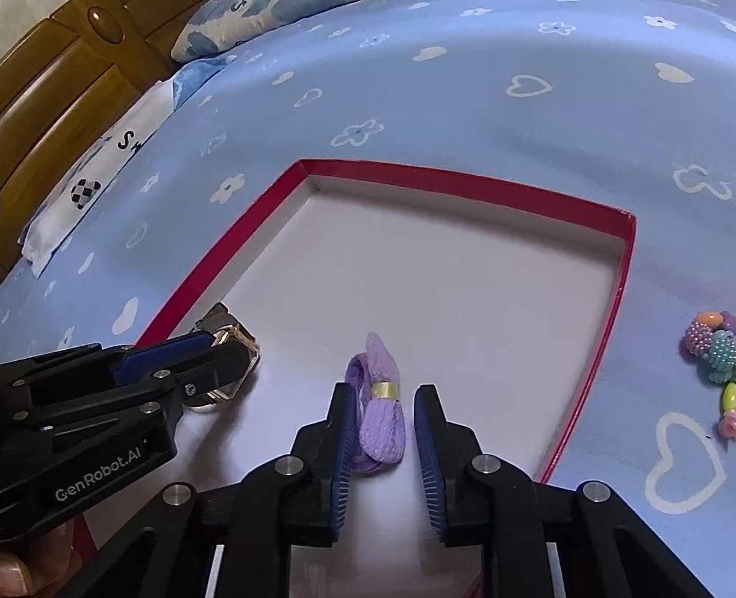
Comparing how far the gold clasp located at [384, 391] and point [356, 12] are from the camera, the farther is point [356, 12].
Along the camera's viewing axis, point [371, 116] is 28.9cm out.
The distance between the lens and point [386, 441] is 12.1cm.
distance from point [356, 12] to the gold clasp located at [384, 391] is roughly 73.8cm
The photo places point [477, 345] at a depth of 14.6cm.
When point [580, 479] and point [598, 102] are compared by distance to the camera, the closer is point [580, 479].
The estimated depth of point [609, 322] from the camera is 11.0cm.
